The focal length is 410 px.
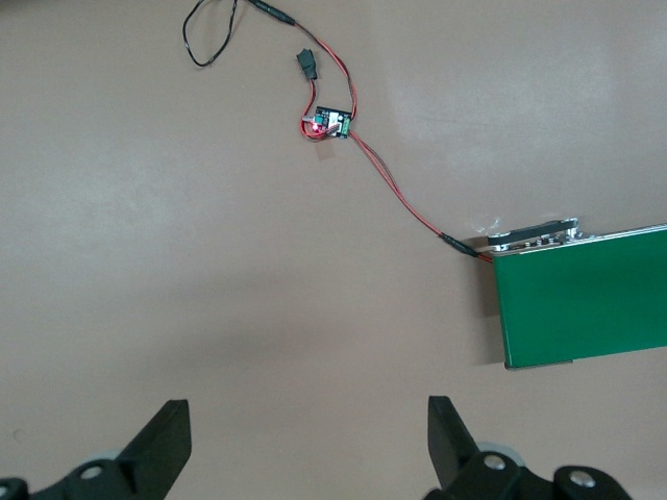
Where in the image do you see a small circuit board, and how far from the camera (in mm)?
(331, 123), 545 mm

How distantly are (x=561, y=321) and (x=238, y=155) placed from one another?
482 millimetres

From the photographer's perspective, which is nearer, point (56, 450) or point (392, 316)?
point (392, 316)

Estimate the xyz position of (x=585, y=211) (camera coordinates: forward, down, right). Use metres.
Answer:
(0.549, -0.058, 0.340)

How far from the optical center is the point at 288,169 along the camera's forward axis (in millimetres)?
569

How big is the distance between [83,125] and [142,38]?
0.151m

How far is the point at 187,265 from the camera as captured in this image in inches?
23.65

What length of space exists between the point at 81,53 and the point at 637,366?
2.980ft

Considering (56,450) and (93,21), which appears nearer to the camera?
(93,21)

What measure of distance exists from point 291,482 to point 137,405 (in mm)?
277

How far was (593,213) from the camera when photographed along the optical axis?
0.549m

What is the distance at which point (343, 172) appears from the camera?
56.4 cm

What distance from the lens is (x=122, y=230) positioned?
600mm

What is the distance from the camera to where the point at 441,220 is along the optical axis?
1.853 feet

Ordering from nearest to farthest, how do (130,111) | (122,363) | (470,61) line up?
(470,61), (130,111), (122,363)

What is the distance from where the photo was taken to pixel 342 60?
0.541 meters

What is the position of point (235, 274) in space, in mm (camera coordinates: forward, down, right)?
(598, 29, -151)

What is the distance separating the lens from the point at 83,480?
100 mm
